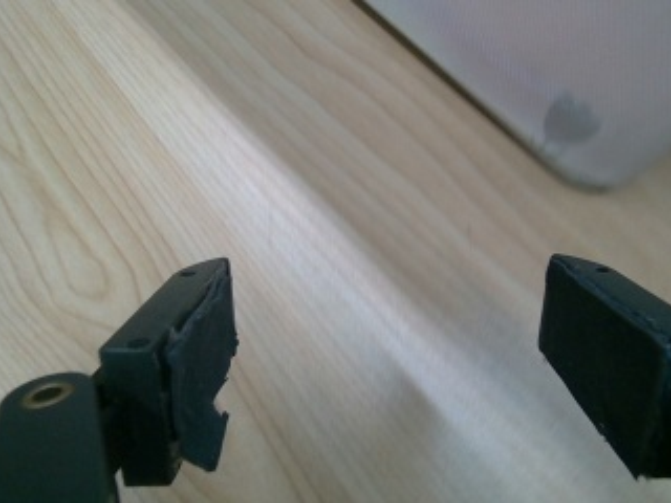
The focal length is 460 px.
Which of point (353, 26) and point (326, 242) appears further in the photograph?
point (353, 26)

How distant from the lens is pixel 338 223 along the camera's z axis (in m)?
0.152

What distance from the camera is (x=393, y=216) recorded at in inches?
6.17

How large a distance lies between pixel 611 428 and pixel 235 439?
0.086 meters

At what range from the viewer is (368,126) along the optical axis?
17.3 cm

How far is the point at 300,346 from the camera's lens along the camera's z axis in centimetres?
13.2

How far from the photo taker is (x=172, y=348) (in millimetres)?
67

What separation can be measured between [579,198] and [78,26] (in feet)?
0.654

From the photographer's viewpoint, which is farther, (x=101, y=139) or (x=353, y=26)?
(x=353, y=26)

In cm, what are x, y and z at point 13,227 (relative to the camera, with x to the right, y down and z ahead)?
(-9.2, -0.7, 13.2)

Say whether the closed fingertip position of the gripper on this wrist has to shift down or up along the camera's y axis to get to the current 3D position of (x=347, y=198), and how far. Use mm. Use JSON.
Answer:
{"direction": "up", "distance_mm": 25}

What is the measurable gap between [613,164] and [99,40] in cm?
19.2

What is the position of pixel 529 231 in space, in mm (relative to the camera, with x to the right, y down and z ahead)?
(71, -7, 163)

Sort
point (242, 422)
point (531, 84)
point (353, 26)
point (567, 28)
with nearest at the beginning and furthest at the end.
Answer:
point (242, 422) < point (567, 28) < point (531, 84) < point (353, 26)

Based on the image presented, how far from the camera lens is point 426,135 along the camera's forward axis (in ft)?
0.578

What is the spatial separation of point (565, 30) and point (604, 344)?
11.3cm

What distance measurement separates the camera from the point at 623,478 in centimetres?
12.9

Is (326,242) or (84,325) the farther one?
(326,242)

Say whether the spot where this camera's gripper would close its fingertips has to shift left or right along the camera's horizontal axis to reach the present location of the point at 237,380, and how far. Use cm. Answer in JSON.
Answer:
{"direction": "left", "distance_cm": 3.9}

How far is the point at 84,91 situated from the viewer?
15.7 cm

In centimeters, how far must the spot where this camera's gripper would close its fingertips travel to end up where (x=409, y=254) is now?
4.1

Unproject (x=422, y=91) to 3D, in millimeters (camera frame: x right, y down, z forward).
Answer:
(36, -66, 186)

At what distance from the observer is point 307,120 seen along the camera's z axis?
16.9cm

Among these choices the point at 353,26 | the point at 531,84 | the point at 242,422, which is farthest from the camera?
the point at 353,26

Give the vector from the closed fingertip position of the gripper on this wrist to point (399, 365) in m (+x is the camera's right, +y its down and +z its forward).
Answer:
(0.006, 0.027, 0.022)

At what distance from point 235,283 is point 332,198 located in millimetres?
44

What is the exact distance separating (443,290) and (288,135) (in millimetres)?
77
